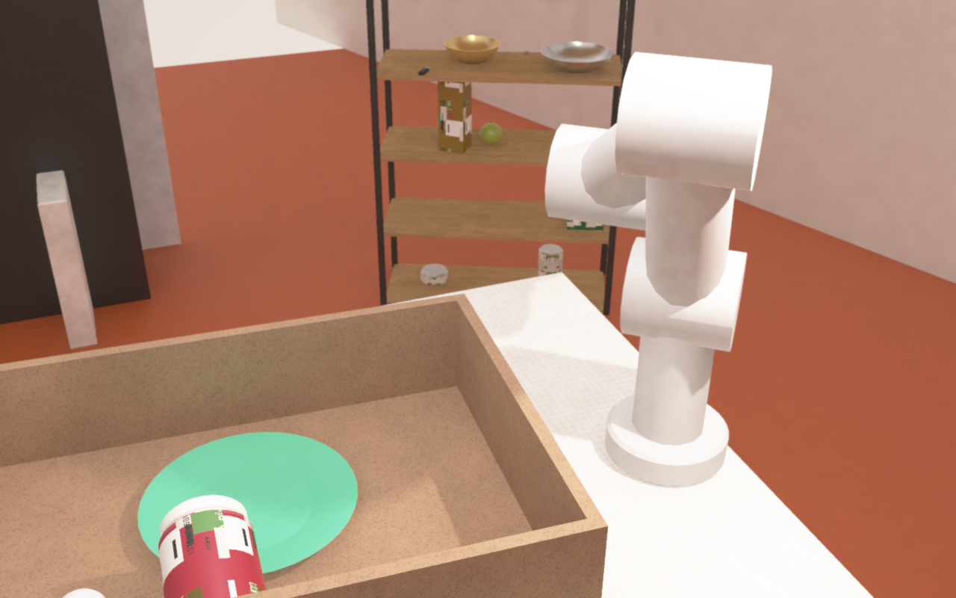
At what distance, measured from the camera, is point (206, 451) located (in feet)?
3.528

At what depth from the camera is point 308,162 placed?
397.5 centimetres

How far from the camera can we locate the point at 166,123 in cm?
433.3

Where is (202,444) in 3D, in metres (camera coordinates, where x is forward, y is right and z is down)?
(1.110, -0.300, 0.158)

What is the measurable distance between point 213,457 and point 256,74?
13.522 ft

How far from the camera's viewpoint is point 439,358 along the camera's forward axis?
1.180 metres

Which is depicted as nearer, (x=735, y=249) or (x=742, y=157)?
(x=742, y=157)

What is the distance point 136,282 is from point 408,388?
2051mm

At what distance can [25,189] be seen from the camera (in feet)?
9.081

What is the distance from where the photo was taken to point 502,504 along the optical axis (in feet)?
3.377

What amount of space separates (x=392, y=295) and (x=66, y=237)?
0.920m

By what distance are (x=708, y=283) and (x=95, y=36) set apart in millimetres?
2192

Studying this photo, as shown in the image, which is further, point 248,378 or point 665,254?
point 248,378

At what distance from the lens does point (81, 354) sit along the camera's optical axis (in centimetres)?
104.9

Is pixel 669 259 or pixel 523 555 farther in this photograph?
pixel 669 259

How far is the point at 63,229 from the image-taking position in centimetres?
264.6

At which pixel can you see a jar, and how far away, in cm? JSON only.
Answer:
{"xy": [209, 550], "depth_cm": 84.1}

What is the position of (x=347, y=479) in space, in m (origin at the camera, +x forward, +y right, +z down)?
(1.037, -0.132, 0.183)
